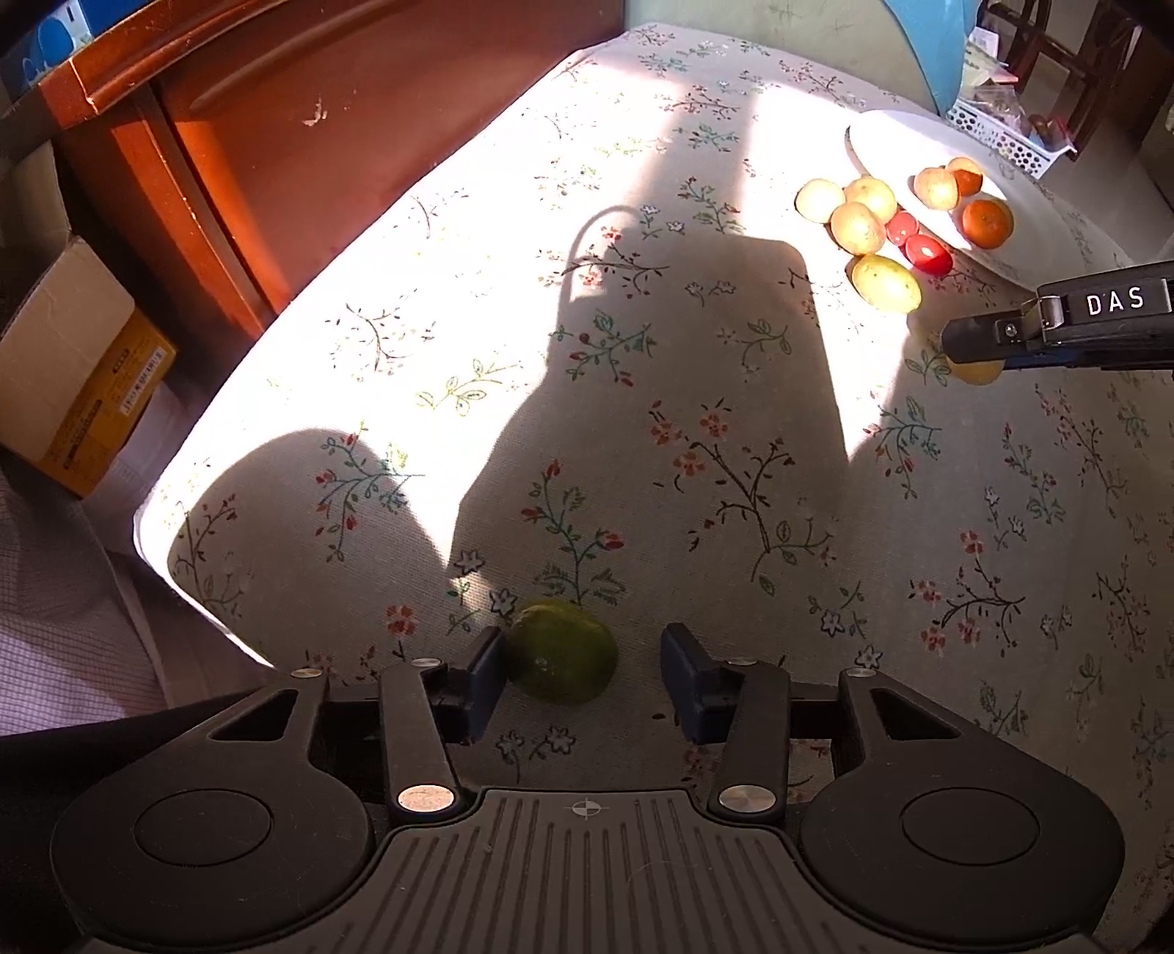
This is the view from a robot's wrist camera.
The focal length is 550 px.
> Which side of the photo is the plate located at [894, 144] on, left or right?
right
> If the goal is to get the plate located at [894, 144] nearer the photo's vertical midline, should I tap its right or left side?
right
